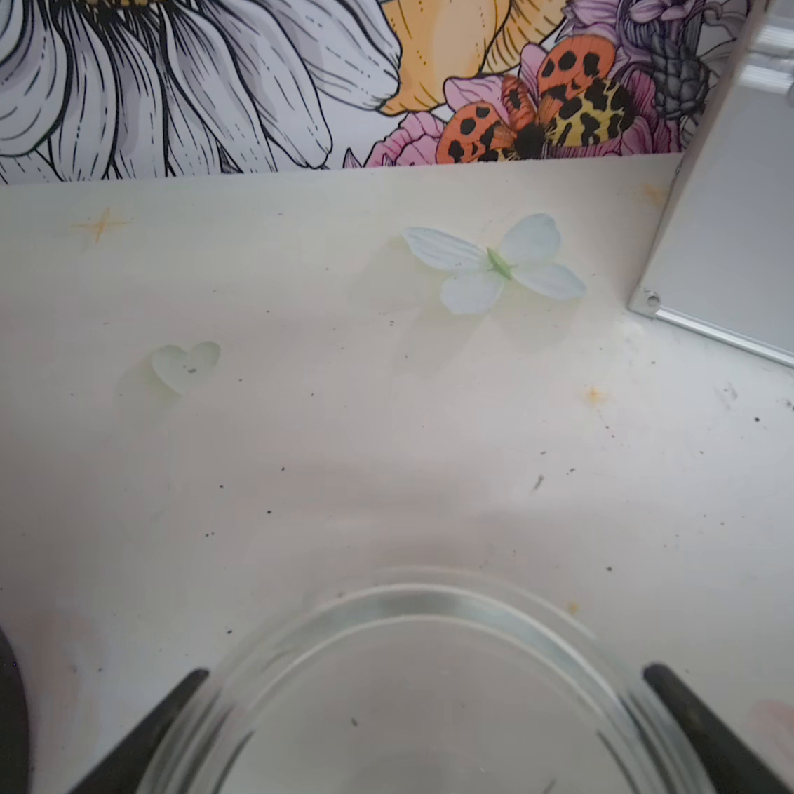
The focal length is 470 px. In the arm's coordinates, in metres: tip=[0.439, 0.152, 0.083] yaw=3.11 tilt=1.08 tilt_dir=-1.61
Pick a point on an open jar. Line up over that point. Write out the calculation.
Open jar: at (419, 746)
Spot straight below the gripper: (422, 725)
Error right in the image ~ -0.001 m
Error up in the image ~ -0.006 m
Image right, in the arm's axes = (cos(yaw), sin(yaw)) = (cos(3.11), sin(3.11)) = (-1.000, 0.032)
Image up, in the arm's axes = (-sin(yaw), cos(yaw)) = (-0.032, -1.000)
Move = error right * image right + error up * image up = -0.001 * (-1.000, 0.032) + (-0.006) * (-0.032, -1.000) = (0.001, 0.006) m
Target = tip + move = (0.439, 0.152) + (0.001, 0.006) = (0.440, 0.158) m
Distance to move = sqrt(0.001**2 + 0.006**2) = 0.006 m
Already lined up (within 0.02 m)? 0.006 < 0.02, so yes
